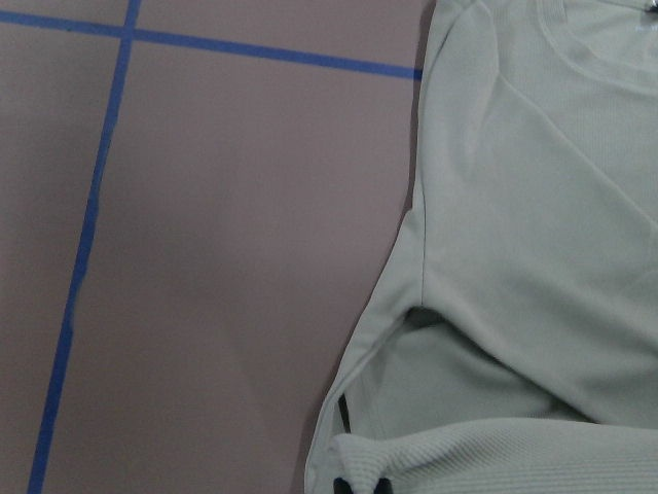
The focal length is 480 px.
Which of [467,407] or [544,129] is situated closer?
[467,407]

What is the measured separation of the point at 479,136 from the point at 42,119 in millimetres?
347

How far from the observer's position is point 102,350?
1.153ft

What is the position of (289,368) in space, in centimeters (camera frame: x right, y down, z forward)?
(-3.0, 8.9, 35.7)

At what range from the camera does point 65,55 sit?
0.383m

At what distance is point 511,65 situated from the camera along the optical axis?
38.5 centimetres

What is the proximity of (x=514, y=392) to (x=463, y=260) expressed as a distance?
0.347 ft

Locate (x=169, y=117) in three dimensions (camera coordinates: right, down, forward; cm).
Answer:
(-12.8, -10.5, 38.1)

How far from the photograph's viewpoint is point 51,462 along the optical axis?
1.107 feet

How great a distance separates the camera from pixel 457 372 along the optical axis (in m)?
0.363

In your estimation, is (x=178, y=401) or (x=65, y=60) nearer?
(x=178, y=401)

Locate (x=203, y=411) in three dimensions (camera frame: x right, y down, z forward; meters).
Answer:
(-0.092, 0.118, 0.349)

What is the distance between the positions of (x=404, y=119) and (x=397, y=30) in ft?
0.261

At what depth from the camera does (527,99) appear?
386mm

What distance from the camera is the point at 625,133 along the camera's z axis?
395mm

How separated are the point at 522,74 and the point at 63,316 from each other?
0.403 m

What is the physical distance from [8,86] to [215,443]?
321 mm

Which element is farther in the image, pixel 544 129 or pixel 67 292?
pixel 544 129

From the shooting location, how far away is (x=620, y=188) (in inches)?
15.25

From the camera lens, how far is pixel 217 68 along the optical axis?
0.390 meters

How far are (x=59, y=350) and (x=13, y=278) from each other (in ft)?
0.212
